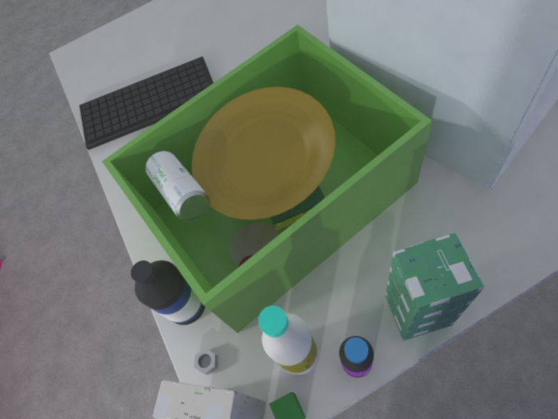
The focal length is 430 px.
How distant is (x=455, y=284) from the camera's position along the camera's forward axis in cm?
47.2

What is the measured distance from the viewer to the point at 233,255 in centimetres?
73.6

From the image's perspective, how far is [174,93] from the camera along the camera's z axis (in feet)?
3.045

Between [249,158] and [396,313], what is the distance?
1.056 feet

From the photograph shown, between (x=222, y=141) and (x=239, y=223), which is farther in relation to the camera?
(x=239, y=223)

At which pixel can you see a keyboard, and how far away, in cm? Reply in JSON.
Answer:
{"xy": [141, 103], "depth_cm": 93.3}

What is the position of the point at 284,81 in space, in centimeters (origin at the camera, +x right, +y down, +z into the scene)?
(1.0, -23.9, 79.8)

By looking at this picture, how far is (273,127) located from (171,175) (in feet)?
0.589

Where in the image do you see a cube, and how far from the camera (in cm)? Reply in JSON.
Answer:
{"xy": [287, 407], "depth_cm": 58.5}

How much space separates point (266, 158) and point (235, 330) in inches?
10.75

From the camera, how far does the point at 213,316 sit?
0.699 metres

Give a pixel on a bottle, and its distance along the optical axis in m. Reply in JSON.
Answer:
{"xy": [356, 356], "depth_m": 0.541}

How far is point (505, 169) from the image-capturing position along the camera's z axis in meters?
0.731

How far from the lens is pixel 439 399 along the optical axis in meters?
1.125

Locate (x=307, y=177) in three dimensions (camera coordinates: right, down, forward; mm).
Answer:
(42, -47, 624)

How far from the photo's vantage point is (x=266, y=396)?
24.80 inches

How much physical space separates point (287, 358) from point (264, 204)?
22.1cm

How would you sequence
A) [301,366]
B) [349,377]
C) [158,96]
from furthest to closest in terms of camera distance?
[158,96], [349,377], [301,366]

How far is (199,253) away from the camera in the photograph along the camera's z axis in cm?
75.4
